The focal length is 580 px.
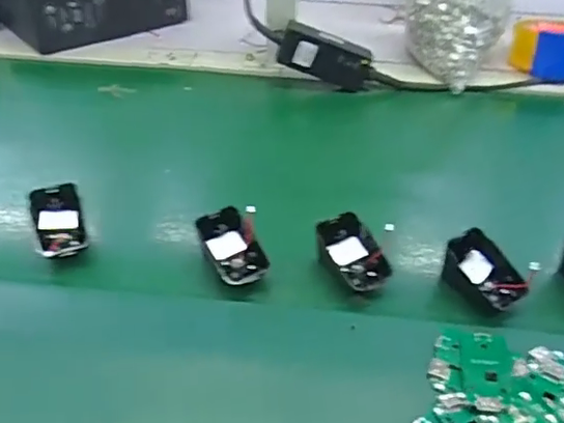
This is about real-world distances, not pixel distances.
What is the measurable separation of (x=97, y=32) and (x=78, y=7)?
0.04 metres

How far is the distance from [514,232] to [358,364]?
0.62 metres

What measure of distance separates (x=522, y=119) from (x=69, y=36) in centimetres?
65.9

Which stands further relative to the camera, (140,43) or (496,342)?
(140,43)

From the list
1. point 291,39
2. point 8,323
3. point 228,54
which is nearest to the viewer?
point 8,323

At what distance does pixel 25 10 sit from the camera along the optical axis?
30.33 inches

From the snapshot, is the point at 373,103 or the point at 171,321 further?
the point at 373,103

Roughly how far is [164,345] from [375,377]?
0.16 m

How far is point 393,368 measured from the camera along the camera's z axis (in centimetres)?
42.0

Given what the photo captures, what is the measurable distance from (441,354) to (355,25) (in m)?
0.61

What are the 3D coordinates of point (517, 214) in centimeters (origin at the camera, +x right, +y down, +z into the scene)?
(38.7, 0.4, 95.0)

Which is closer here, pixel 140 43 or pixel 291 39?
pixel 291 39

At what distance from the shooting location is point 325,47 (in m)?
0.71

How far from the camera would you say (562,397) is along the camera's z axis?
39.5 centimetres

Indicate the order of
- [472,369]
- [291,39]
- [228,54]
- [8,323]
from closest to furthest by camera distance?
[472,369] → [8,323] → [291,39] → [228,54]

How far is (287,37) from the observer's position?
72.1cm

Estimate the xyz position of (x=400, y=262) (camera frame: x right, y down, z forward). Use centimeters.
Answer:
(19.5, 8.4, 94.9)

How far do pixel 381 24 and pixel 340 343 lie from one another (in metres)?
0.61

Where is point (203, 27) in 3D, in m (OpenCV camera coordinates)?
(-0.120, -0.282, 0.888)

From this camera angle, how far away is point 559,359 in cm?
42.3

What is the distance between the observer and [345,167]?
846 mm

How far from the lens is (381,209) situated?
2.954ft

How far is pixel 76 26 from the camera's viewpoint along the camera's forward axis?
80.6 centimetres
